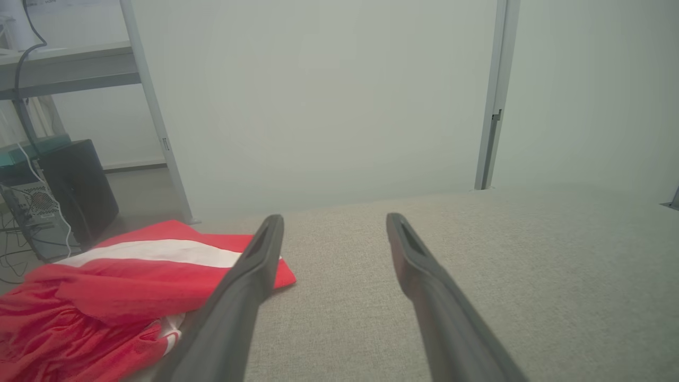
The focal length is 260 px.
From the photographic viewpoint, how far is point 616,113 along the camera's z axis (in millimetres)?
839

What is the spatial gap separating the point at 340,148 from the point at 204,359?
759mm

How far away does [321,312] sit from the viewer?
0.271 m

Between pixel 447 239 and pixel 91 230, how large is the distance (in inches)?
63.29

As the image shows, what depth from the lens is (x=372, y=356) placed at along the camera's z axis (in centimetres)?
22.7

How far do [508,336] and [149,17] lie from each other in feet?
3.021

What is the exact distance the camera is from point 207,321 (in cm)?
6.1

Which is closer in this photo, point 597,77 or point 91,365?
point 91,365

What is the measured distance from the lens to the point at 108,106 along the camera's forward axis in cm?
233.6

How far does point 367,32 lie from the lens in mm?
676

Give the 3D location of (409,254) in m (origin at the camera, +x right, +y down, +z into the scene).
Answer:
(0.021, 0.016, 0.080)

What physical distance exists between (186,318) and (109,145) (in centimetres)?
310.9

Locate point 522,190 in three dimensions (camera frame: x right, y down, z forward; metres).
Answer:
(0.381, -0.025, 0.536)

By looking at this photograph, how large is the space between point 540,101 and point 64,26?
10.700 feet

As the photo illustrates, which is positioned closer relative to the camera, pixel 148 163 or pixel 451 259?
pixel 451 259

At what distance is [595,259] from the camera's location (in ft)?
1.029

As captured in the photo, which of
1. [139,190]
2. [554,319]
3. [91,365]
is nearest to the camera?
[91,365]

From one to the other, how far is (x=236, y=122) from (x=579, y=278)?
0.775m

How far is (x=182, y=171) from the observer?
2.486 ft

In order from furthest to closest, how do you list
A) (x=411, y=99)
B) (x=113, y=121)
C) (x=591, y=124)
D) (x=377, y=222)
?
(x=113, y=121), (x=591, y=124), (x=411, y=99), (x=377, y=222)

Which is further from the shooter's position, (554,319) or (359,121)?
(359,121)

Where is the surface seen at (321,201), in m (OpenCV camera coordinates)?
(-0.058, -0.004, 0.842)

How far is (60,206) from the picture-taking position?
1027 mm
